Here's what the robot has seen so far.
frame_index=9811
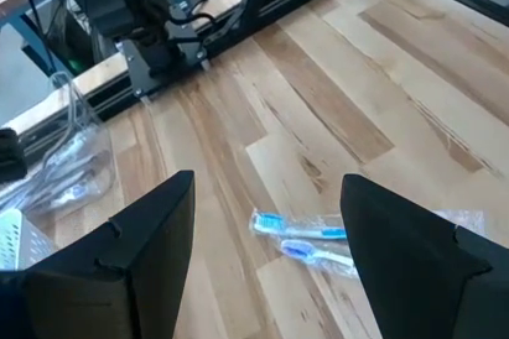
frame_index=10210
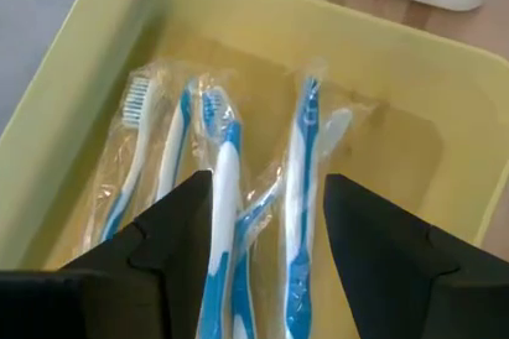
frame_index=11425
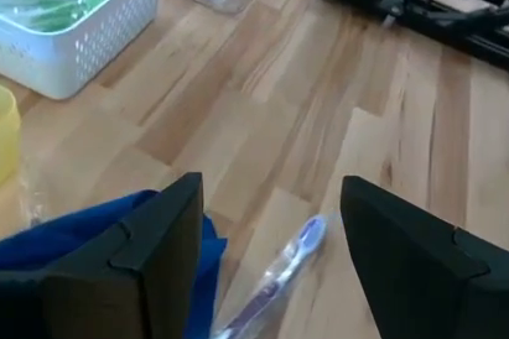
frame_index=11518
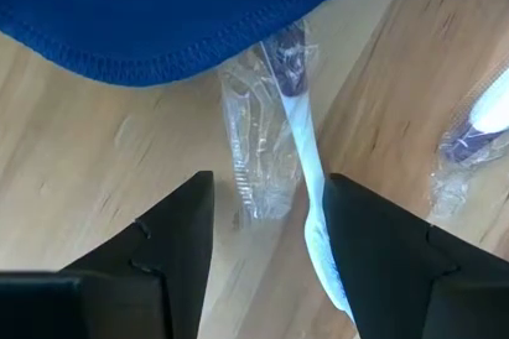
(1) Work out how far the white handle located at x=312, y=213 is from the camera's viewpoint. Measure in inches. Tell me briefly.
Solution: Roughly 4.3 inches.
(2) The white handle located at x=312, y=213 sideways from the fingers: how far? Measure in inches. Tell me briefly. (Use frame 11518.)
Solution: Should be 0.5 inches to the right.
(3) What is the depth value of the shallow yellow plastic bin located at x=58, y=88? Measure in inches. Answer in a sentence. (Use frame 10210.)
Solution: The camera is 7.8 inches from the shallow yellow plastic bin located at x=58, y=88.
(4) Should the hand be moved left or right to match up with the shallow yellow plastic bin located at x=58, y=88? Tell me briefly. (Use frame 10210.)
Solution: Going by the photo, left.
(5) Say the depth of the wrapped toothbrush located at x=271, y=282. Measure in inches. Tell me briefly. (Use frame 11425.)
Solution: 11.6 inches from the camera.
